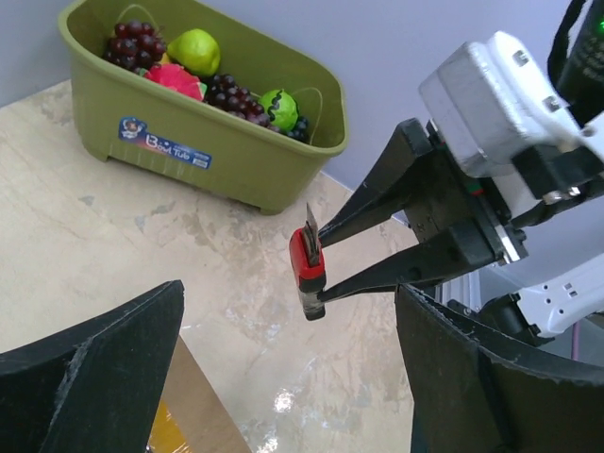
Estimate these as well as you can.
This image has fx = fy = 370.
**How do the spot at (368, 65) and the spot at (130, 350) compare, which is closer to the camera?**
spot at (130, 350)

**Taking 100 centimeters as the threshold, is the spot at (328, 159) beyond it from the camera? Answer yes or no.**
no

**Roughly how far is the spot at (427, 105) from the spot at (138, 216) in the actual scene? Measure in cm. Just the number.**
45.3

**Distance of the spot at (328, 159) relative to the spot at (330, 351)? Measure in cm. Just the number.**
26.6

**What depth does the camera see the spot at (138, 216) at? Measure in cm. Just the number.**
49.5

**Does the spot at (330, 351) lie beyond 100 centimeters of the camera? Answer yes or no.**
no

